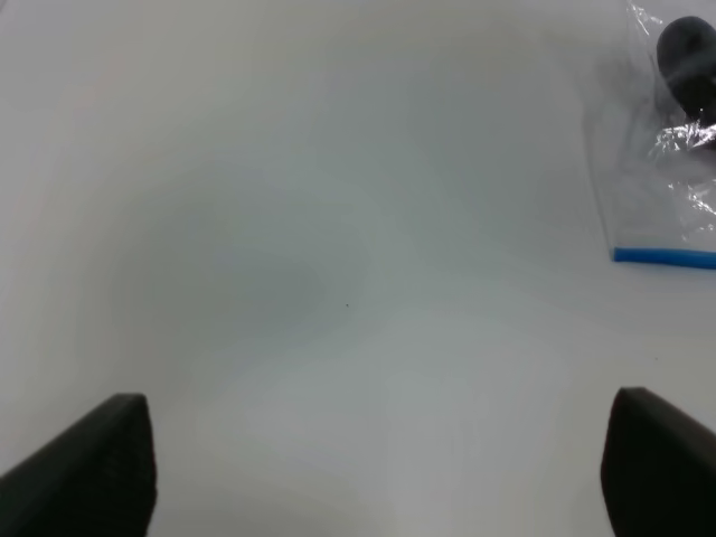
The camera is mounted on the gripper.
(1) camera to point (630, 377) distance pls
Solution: 377 millimetres
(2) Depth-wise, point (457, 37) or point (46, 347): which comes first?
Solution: point (46, 347)
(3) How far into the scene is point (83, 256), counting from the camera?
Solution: 416 millimetres
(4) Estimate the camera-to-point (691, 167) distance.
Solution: 462 millimetres
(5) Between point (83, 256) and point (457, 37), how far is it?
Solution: 321 millimetres
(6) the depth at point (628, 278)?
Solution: 416 millimetres
